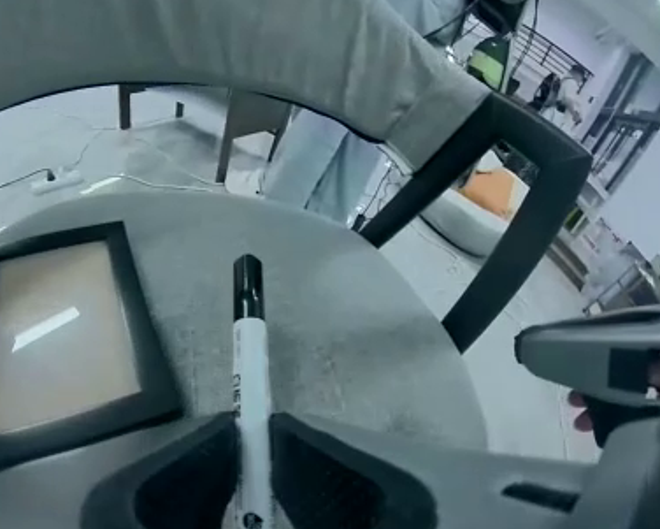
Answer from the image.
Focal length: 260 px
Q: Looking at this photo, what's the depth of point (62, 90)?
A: 15.0 centimetres
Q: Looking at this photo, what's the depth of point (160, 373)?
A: 10.4 centimetres
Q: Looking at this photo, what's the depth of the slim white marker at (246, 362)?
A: 10.6 centimetres
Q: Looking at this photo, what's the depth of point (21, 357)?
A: 7.0 centimetres
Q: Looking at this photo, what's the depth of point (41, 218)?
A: 14.1 centimetres
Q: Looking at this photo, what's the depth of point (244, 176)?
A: 100.8 centimetres
